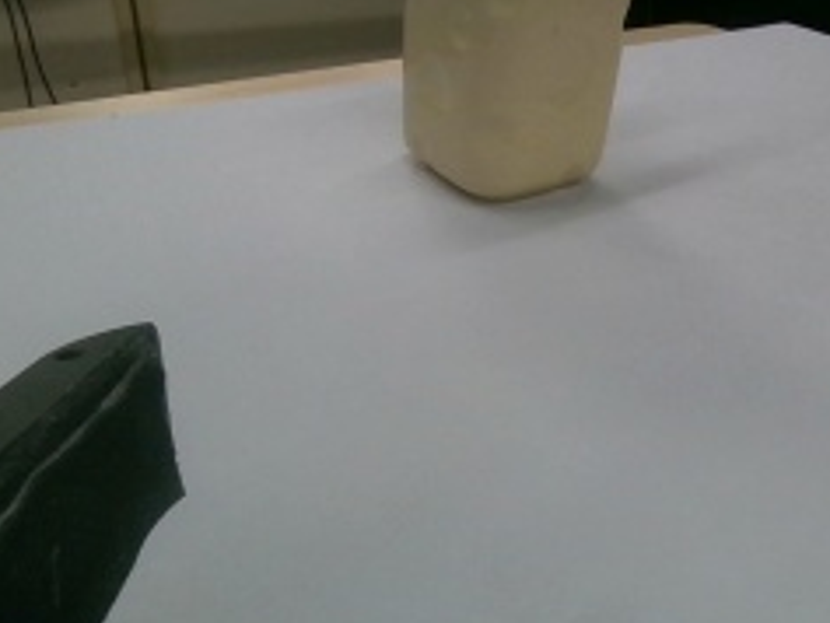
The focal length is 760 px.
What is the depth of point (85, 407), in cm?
7.6
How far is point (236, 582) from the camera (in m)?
0.177
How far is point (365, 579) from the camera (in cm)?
18.0
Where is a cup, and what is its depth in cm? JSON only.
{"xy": [516, 12], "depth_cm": 29.7}
